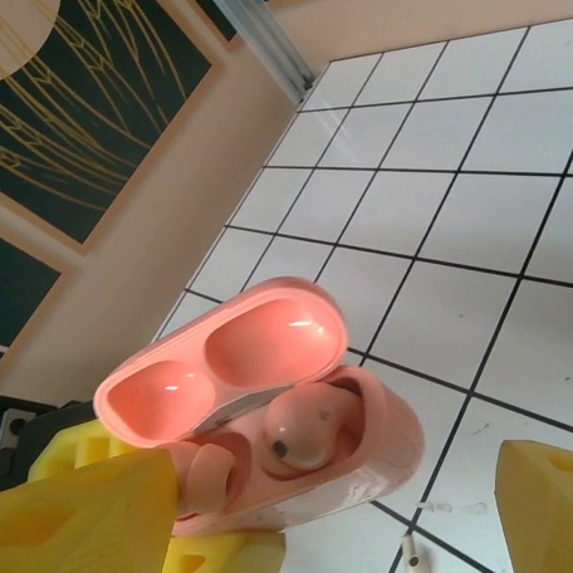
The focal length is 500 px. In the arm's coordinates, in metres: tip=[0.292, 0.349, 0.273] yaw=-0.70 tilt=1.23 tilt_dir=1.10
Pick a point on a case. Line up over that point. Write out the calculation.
Case: at (391, 452)
Spot straight below the gripper: (332, 471)
Error right in the image ~ 0.010 m
Error up in the image ~ 0.002 m
Image right, in the arm's axes = (cos(yaw), sin(yaw)) = (cos(-0.70), sin(-0.70)) = (0.765, -0.644)
Image up, in the arm's axes = (-sin(yaw), cos(yaw)) = (0.644, 0.765)
Move = error right * image right + error up * image up = 0.010 * (0.765, -0.644) + 0.002 * (0.644, 0.765) = (0.009, -0.005) m
Goal = tip + move = (0.292, 0.349) + (0.009, -0.005) = (0.301, 0.344) m
Distance to move = sqrt(0.009**2 + (-0.005)**2) = 0.010 m
Lined up already (within 0.02 m)? 0.010 < 0.02, so yes
